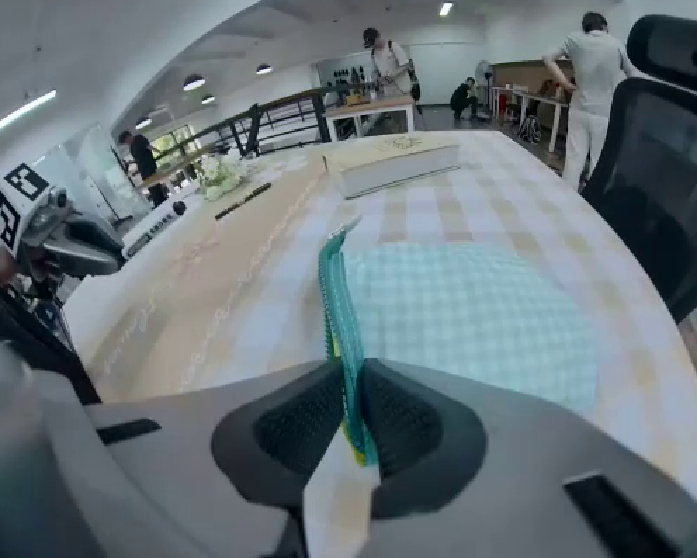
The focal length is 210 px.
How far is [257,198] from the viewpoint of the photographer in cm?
40.1

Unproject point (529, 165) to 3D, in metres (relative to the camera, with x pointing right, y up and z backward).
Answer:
(0.340, 0.205, -0.285)

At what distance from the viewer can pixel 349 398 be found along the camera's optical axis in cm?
10.4

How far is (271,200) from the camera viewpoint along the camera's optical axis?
375mm

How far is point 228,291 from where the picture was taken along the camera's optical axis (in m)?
0.226

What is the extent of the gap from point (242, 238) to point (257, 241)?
1.55 inches

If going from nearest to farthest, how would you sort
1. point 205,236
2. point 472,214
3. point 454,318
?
point 454,318 < point 472,214 < point 205,236

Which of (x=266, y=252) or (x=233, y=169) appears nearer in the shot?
(x=266, y=252)

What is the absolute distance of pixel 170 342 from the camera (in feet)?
0.634

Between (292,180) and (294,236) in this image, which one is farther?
(292,180)

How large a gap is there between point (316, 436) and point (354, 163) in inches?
12.22

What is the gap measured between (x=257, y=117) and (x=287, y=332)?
2.711 metres

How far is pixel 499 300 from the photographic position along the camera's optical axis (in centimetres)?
14.8

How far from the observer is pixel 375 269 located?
19.9cm

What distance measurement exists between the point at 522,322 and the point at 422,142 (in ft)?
1.045

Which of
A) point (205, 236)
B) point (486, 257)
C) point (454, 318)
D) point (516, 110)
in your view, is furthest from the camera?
point (516, 110)

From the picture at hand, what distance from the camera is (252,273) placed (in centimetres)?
23.8

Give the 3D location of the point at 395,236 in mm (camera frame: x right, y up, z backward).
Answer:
(52, 46, -227)

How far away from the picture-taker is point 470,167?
12.25 inches

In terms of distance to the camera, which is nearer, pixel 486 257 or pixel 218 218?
pixel 486 257

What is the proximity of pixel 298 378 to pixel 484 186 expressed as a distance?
33.5 centimetres

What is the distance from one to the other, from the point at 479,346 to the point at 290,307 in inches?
6.24

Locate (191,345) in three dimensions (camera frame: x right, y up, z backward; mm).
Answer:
(-157, -70, -185)
